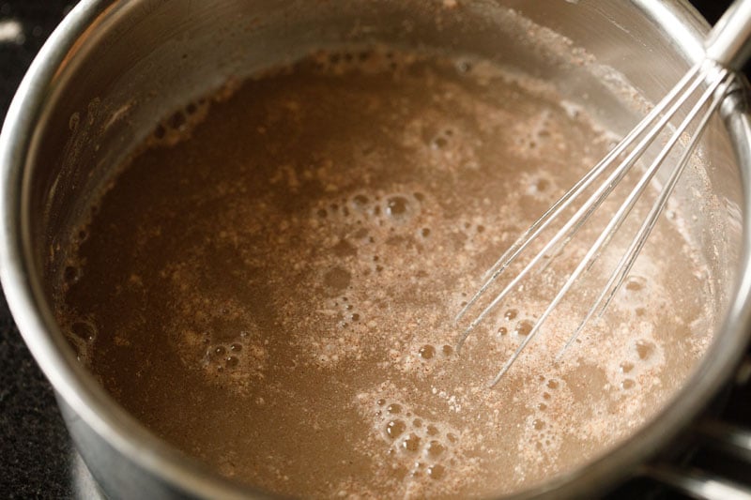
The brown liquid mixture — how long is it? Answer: Looks like 15.5 centimetres.
